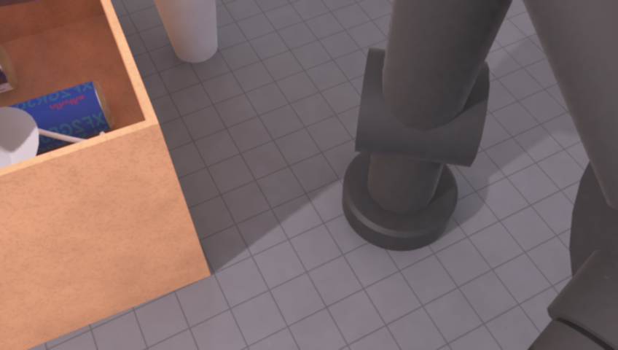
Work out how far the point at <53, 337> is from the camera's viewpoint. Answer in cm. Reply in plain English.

The point at <53, 337> sits 49.8 centimetres from the camera.

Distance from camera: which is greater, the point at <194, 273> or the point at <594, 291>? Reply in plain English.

Of the pair the point at <194, 273> and the point at <594, 291>, the one farther out is the point at <194, 273>.

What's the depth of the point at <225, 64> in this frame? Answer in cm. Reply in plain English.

The distance from the camera to the point at <225, 64> is 68.5 centimetres.

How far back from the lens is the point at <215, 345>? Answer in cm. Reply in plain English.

The point at <215, 345> appears at a camera distance of 49.6 centimetres.

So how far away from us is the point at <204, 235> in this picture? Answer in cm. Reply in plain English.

The depth at the point at <204, 235> is 55.6 centimetres.

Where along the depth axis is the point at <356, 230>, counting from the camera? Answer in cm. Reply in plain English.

By my estimate, the point at <356, 230> is 54.9 centimetres from the camera.

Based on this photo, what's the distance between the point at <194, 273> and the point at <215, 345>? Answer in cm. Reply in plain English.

The real-world distance between the point at <194, 273> and the point at <215, 345> is approximately 6.5 centimetres.

